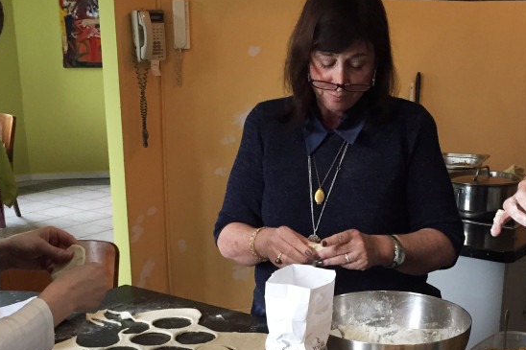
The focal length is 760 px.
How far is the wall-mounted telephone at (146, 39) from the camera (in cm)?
310.7
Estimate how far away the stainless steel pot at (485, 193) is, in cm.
283.2
